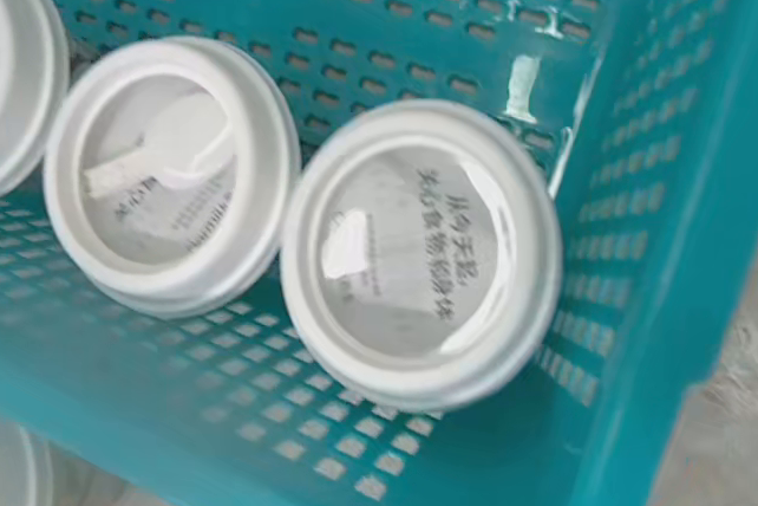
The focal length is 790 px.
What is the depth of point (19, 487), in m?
0.226
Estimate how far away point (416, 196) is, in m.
0.204
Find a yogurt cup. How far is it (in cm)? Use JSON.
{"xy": [425, 234], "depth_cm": 20.3}
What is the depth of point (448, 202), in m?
0.201
